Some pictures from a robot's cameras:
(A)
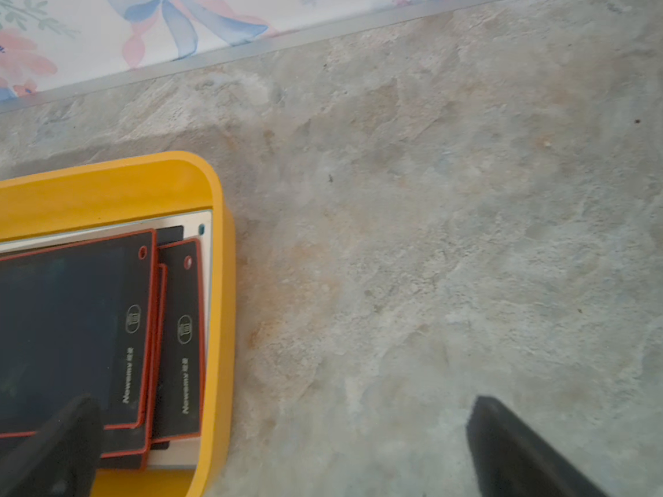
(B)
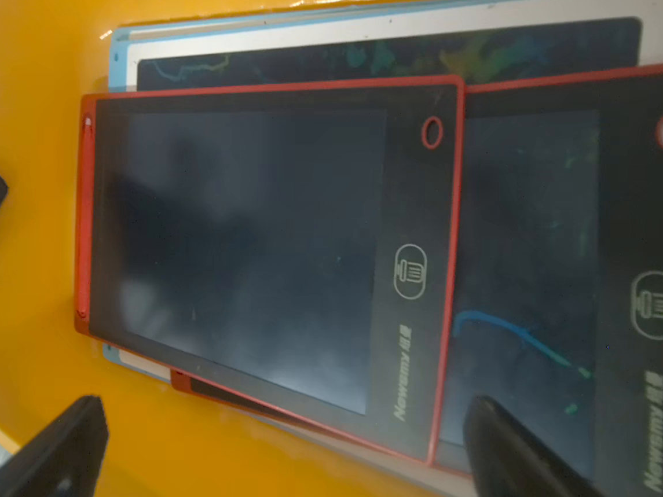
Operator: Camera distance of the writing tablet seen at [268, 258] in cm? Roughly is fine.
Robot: 18
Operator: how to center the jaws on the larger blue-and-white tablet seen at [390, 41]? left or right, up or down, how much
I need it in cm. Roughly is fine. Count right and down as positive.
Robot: (+4, -7)
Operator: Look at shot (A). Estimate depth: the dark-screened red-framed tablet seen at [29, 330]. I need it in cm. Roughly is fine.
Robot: 34
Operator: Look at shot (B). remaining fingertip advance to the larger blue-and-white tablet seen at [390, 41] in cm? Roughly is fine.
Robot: 10
